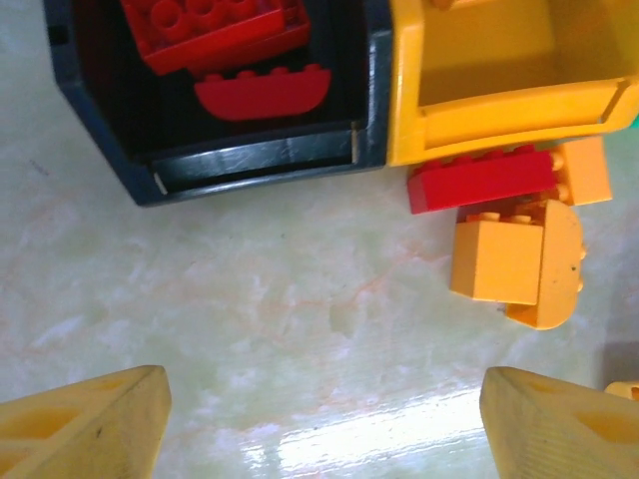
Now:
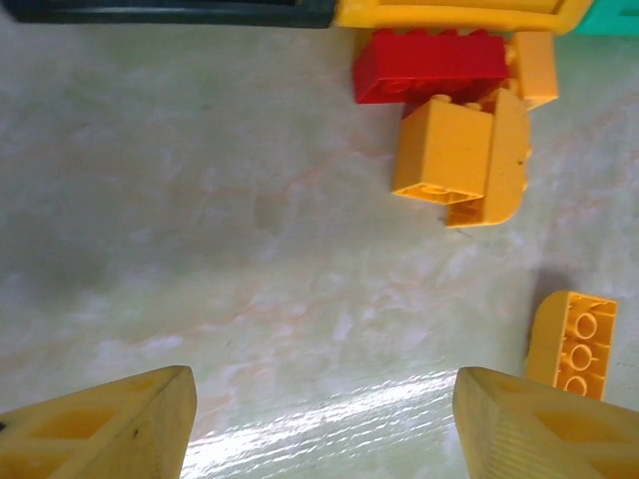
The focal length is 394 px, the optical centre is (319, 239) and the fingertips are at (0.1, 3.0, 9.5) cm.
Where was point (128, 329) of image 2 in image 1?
[237, 420]
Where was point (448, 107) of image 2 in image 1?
[497, 225]
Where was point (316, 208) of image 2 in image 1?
[382, 311]
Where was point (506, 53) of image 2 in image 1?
[554, 162]
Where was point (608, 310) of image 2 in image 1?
out of view
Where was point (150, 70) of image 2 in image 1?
[237, 212]
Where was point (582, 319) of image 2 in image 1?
out of view
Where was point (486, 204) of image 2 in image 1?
[540, 311]
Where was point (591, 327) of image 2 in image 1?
out of view
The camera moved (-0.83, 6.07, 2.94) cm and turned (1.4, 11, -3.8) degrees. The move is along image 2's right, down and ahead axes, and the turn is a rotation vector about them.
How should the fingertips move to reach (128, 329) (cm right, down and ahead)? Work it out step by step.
Match in image 1: (237, 420)
Lens distortion: small
Without the rotation = (237, 420) rotated by (-1.4, -11, 3.8) degrees = (139, 435)
Disparity in y = 435 − 329 = 106 px
Pixels from centre = 435 − 239 = 196 px
Depth = (focal length × move down − pixels from centre × move ahead) / disparity = (394 × 6.07 − 196 × 2.94) / 106 = (2391.58 − 576.24) / 106 = 1815.34 / 106 = 17.1 cm
Right of the camera = (x − centre x) × depth / focal length = (128 − 319) × 17.1 / 394 = -8.3 cm
Down from the camera = (y − centre y) × depth / focal length = (329 − 239) × 17.1 / 394 = 3.9 cm
From the fingertips = (right, down, depth) − fingertips = (-8.3, 3.9, 17.1) − (0.1, 3.0, 9.5) = (-8.4, 0.9, 7.6) cm
Is that point where the fingertips would close? no
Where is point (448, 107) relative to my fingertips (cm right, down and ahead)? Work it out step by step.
Match in image 1: (497, 225)
Lens distortion: small
Without the rotation = (497, 225) rotated by (-1.4, -11, 3.8) degrees = (412, 244)
Disparity in y = 244 − 107 = 137 px
Pixels from centre = 244 − 239 = 5 px
Depth = (focal length × move down − pixels from centre × move ahead) / disparity = (394 × 6.07 − 5 × 2.94) / 137 = (2391.58 − 14.7) / 137 = 2376.88 / 137 = 17.3 cm
Right of the camera = (x − centre x) × depth / focal length = (448 − 319) × 17.3 / 394 = 5.7 cm
Down from the camera = (y − centre y) × depth / focal length = (107 − 239) × 17.3 / 394 = -5.8 cm
From the fingertips = (right, down, depth) − fingertips = (5.7, -5.8, 17.3) − (0.1, 3.0, 9.5) = (5.6, -8.8, 7.8) cm
Is that point where the fingertips would close? no
